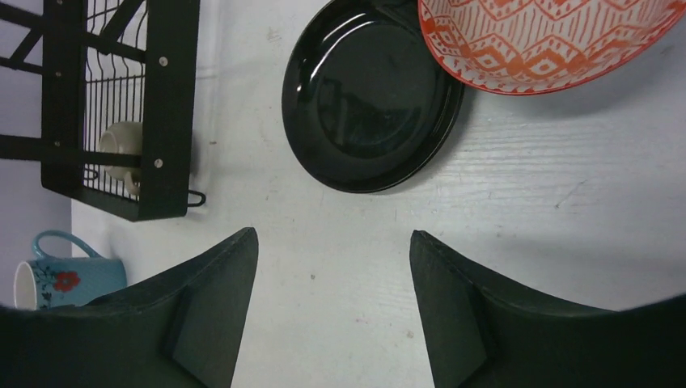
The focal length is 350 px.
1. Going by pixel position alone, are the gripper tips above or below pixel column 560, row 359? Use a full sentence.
The gripper tips appear above pixel column 560, row 359 in the picture.
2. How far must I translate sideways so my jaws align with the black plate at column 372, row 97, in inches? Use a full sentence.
Taken left-right from the claw, the black plate at column 372, row 97 is located 1.1 in right.
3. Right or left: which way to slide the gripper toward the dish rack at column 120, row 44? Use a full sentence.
With the gripper as reference, the dish rack at column 120, row 44 sits to the left.
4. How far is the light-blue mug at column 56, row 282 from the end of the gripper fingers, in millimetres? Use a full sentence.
The light-blue mug at column 56, row 282 sits 437 mm from the gripper's fingertips.
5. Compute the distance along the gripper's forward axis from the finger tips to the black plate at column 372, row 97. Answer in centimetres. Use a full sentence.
Ignoring sideways offset, the black plate at column 372, row 97 is ahead of the fingertips along the gripper's axis by 14.1 cm.
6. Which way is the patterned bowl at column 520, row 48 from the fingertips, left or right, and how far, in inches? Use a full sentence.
The left/right displacement of the patterned bowl at column 520, row 48 relative to the tool tip is 4.2 in right.
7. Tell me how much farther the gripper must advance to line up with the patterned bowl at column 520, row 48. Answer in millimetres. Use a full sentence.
The remaining forward travel before the fingers are even with the patterned bowl at column 520, row 48 is 111 mm.
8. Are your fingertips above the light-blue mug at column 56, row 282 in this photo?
Yes.
